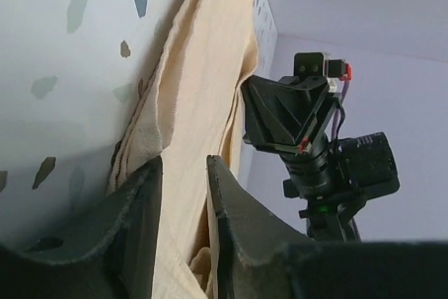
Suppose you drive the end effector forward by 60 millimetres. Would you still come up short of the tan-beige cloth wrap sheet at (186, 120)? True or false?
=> false
